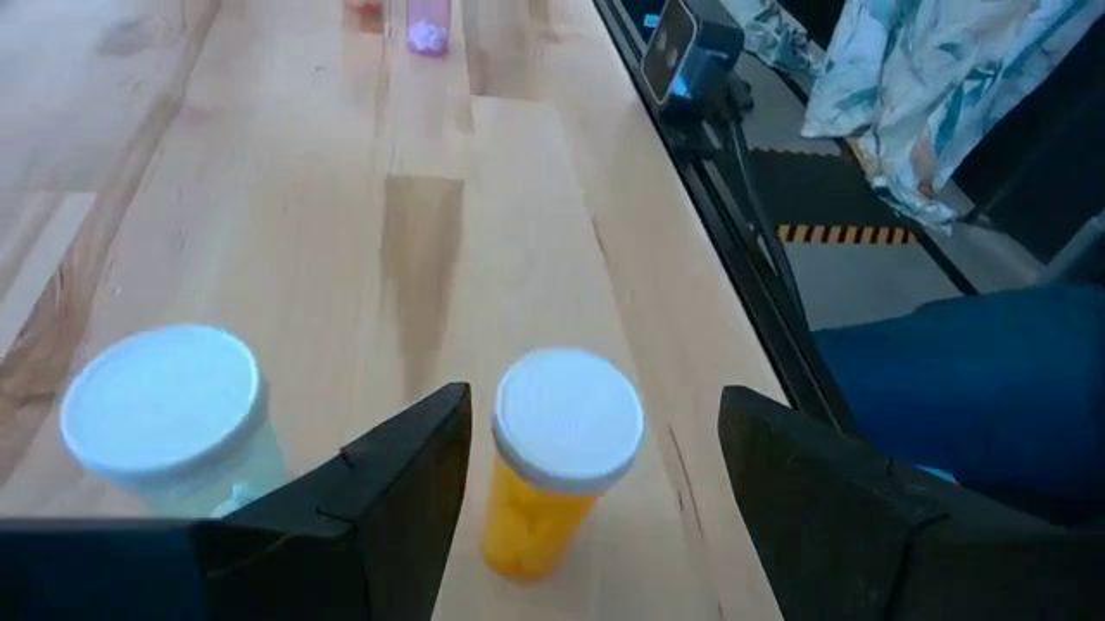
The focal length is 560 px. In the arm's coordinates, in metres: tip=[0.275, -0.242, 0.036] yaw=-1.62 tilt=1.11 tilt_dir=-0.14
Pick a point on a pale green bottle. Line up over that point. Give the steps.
Pale green bottle: at (164, 423)
Going straight down, the gripper lands at: (607, 412)
Gap right in the image ≈ -0.071 m
Gap up in the image ≈ -0.017 m
Image right, in the arm's axes = (cos(yaw), sin(yaw)) = (cos(-1.62), sin(-1.62)) = (-0.049, -0.999)
Image up, in the arm's axes = (-sin(yaw), cos(yaw)) = (0.999, -0.049)
Move = gap right · image right + gap up · image up = -0.071 · (-0.049, -0.999) + (-0.017) · (0.999, -0.049) = (-0.014, 0.072) m
Target = tip + move = (0.275, -0.242) + (-0.014, 0.072) = (0.261, -0.170) m
Distance to move = √((-0.014)² + 0.072²) = 0.073 m
Lined up already (within 0.02 m)? 0.073 ≥ 0.02, so no
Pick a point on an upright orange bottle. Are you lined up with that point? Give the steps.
Upright orange bottle: at (567, 457)
Going straight down, the gripper lands at: (607, 412)
Gap right in the image ≈ -0.009 m
Gap up in the image ≈ -0.015 m
Image right, in the arm's axes = (cos(yaw), sin(yaw)) = (cos(-1.62), sin(-1.62)) = (-0.049, -0.999)
Image up, in the arm's axes = (-sin(yaw), cos(yaw)) = (0.999, -0.049)
Move = gap right · image right + gap up · image up = -0.009 · (-0.049, -0.999) + (-0.015) · (0.999, -0.049) = (-0.015, 0.010) m
Target = tip + move = (0.275, -0.242) + (-0.015, 0.010) = (0.260, -0.232) m
Distance to move = √((-0.015)² + 0.010²) = 0.018 m
Lined up (within 0.02 m)? 0.018 < 0.02, so yes
